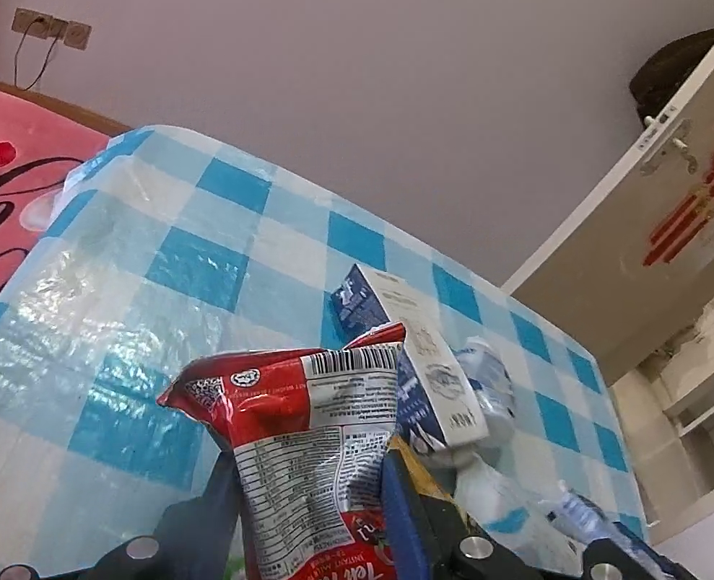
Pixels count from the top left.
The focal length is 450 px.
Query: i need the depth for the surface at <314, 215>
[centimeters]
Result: ~37.7 cm
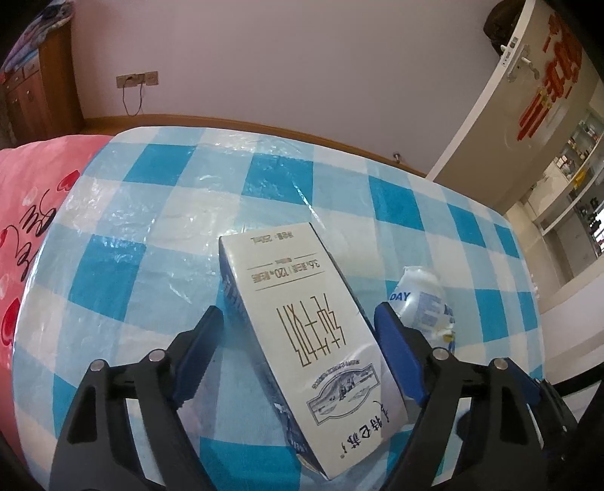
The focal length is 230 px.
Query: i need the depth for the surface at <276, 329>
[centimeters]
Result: ~9.6 cm
